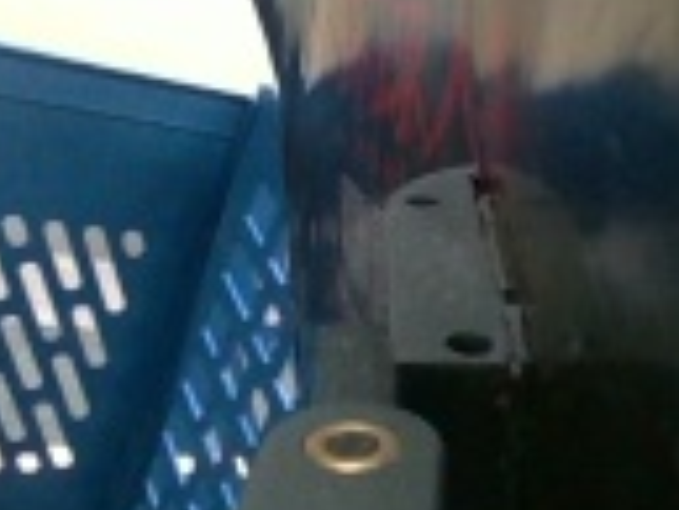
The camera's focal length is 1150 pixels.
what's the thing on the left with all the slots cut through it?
It looks like a blue plastic basket or bin with perforated walls.
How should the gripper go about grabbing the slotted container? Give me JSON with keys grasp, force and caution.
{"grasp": "pinch the top rim of one wall", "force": "light to moderate", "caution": "keep the fingertips from snagging in the slots"}
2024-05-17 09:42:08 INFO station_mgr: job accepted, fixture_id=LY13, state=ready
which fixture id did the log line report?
Fixture id LY13
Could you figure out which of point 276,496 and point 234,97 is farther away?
Point 234,97
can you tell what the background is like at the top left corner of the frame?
It's a bright, washed-out whitish area with no visible detail.
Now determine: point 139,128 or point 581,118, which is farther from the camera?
Point 139,128
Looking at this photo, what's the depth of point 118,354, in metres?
0.336 m
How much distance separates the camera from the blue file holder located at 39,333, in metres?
0.324 m
